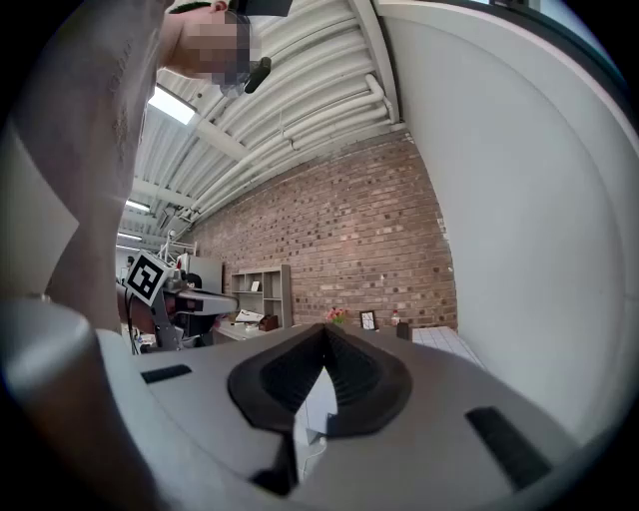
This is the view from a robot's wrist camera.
- What's the z-distance of the point at (197,271) from the camera? Measure in millimeters.
- 1710 millimeters, roughly.
- Which is nearer to the camera, would you say: the point at (410,199) or the point at (289,321)?
- The point at (410,199).
- Estimate depth: the point at (196,190). Measure in millimeters.
- Its depth is about 2465 millimeters.
- Determine whether the point at (361,300) is located at a distance greater than 1800 millimeters from the camera. Return a boolean.
- false
- Under 500 millimeters from the camera, the point at (415,255)? Return a boolean.
- false
- Quick one: depth of the point at (446,198)? Measure in millimeters.
- Around 836 millimeters.
- Distance, the point at (415,255) to the point at (446,198)? Measure in millimeters.
- It's about 464 millimeters.
